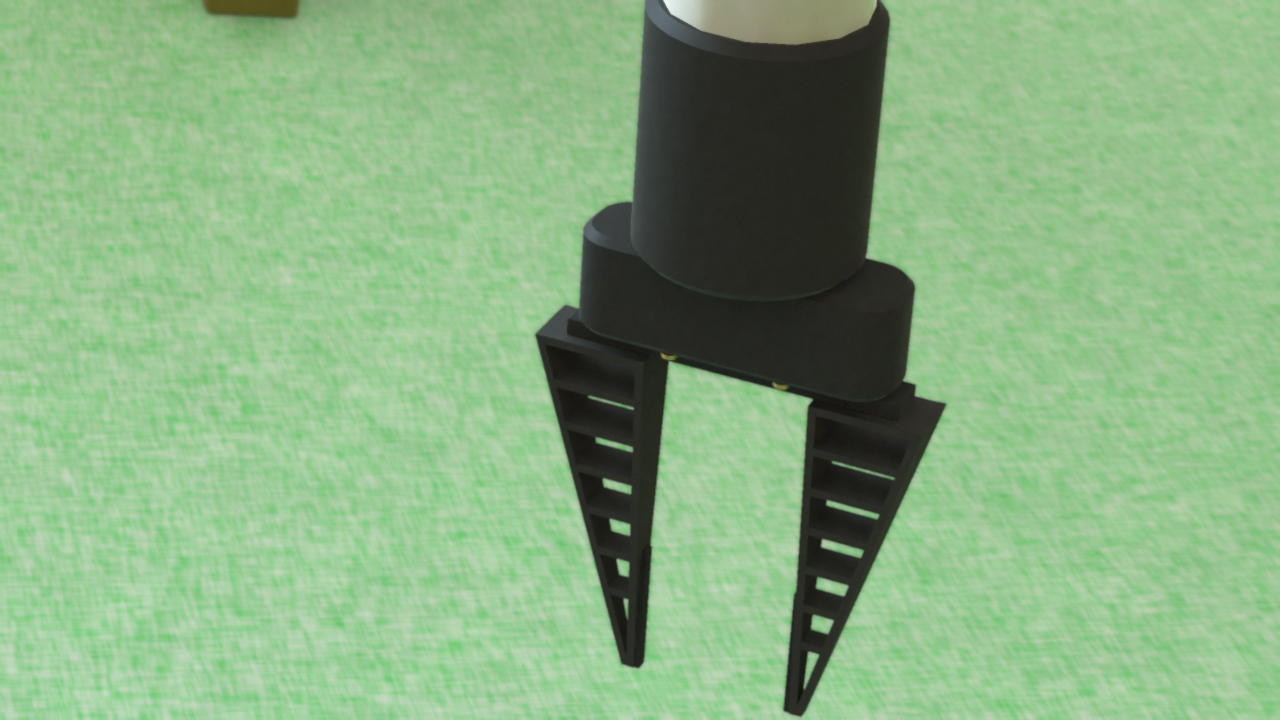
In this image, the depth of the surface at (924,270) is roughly three hundred thirty-three centimetres.
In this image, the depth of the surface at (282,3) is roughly three hundred sixty-four centimetres.
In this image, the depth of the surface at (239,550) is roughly two hundred sixty-six centimetres.
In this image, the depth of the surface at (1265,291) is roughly three hundred forty-two centimetres.
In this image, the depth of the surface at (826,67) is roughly ninety-two centimetres.
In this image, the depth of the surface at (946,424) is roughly three hundred four centimetres.
